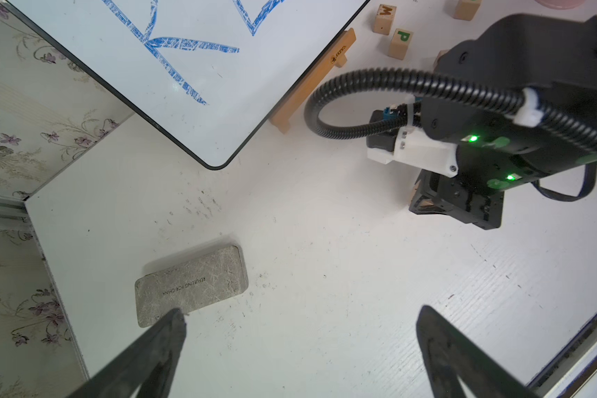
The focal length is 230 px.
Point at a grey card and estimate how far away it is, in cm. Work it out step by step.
Pixel: (190, 285)
Edge pixels: (135, 304), (244, 263)
Span in the image = √((244 − 135)² + (304 − 263)²) = 116 px
Physical span ≈ 16.8 cm
Depth = focal length × physical span ÷ span in the image = 230 × 16.8 ÷ 116 = 33.3 cm
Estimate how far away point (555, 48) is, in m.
0.106
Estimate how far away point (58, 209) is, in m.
0.440
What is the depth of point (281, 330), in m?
0.336
